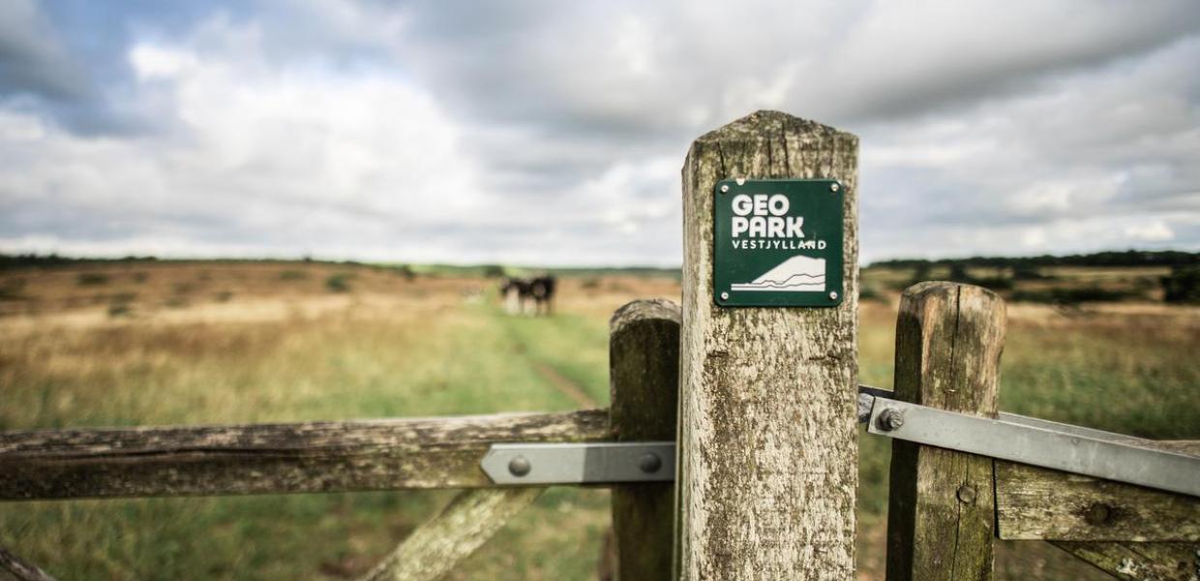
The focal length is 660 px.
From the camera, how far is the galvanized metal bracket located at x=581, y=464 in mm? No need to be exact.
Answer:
572 mm.
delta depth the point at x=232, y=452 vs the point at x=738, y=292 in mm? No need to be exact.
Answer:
150 mm.
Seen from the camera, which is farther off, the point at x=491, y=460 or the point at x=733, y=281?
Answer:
The point at x=491, y=460.
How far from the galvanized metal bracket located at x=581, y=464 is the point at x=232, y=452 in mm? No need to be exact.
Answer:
317 mm.
